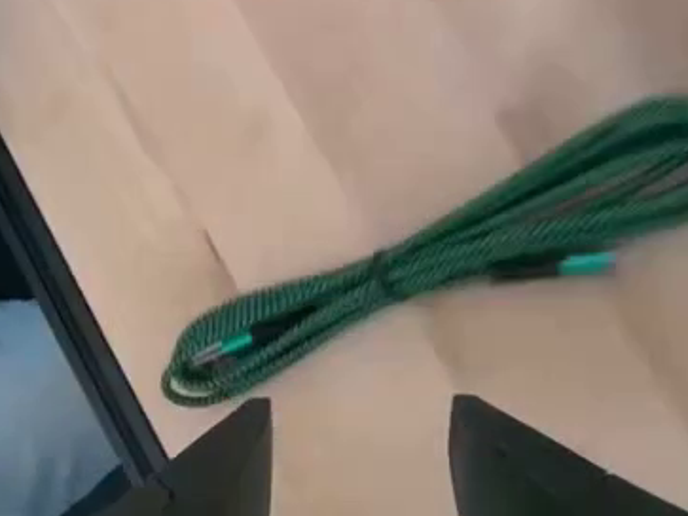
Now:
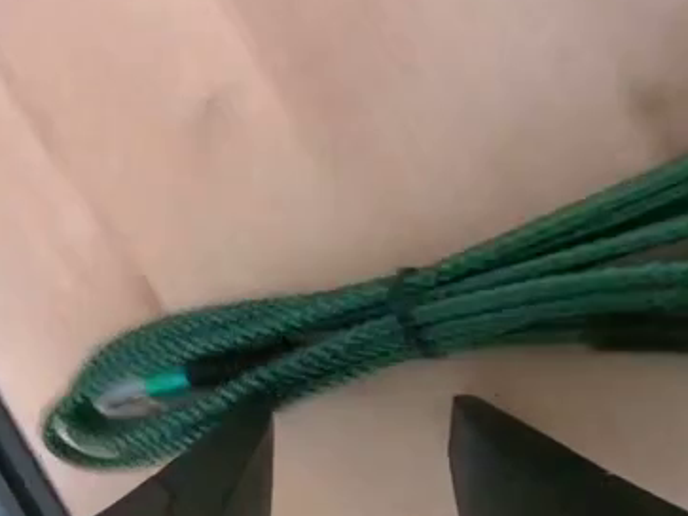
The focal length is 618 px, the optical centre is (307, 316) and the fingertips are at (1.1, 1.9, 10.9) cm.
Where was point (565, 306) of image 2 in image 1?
[475, 260]
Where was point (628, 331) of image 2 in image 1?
[508, 270]
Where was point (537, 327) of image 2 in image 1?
[458, 275]
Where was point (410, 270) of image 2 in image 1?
[383, 251]
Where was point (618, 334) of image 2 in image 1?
[503, 273]
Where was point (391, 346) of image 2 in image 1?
[375, 298]
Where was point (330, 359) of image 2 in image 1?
[340, 313]
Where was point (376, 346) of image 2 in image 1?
[366, 299]
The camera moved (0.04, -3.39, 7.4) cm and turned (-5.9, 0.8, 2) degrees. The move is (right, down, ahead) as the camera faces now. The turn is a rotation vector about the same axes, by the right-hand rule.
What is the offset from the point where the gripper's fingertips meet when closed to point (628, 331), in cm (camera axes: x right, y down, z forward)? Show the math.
Same point in image 1: (508, 270)
Lens distortion: small
With the camera's turn undone = (508, 270) rotated by (5.9, -0.8, -2) degrees = (498, 199)
Shift in y = 199 − 331 = -132 px
Pixels from centre = 199 − 316 = -117 px
Depth = (focal length × move down − pixels from centre × move ahead) / shift = (618 × (-3.39) − (-117) × 7.4) / (-132) = (-2095.02 − (-865.8)) / (-132) = -1229.22 / (-132) = 9.3 cm
Right of the camera = (x − centre x) × depth / focal length = (628 − 307) × 9.3 / 618 = 4.8 cm
Down from the camera = (y − centre y) × depth / focal length = (331 − 316) × 9.3 / 618 = 0.2 cm
From the fingertips = (right, down, depth) − fingertips = (4.8, 0.2, 9.3) − (1.1, 1.9, 10.9) = (3.7, -1.7, -1.6) cm
Would the fingertips close on that exact spot? no
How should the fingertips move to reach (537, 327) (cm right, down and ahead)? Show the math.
Same point in image 1: (458, 275)
Lens distortion: small
With the camera's turn undone = (458, 275) rotated by (5.9, -0.8, -2) degrees = (448, 205)
Shift in y = 205 − 327 = -122 px
Pixels from centre = 205 − 316 = -111 px
Depth = (focal length × move down − pixels from centre × move ahead) / shift = (618 × (-3.39) − (-111) × 7.4) / (-122) = (-2095.02 − (-821.4)) / (-122) = -1273.62 / (-122) = 10.4 cm
Right of the camera = (x − centre x) × depth / focal length = (537 − 307) × 10.4 / 618 = 3.9 cm
Down from the camera = (y − centre y) × depth / focal length = (327 − 316) × 10.4 / 618 = 0.2 cm
From the fingertips = (right, down, depth) − fingertips = (3.9, 0.2, 10.4) − (1.1, 1.9, 10.9) = (2.8, -1.7, -0.5) cm
Would the fingertips close on that exact spot? maybe
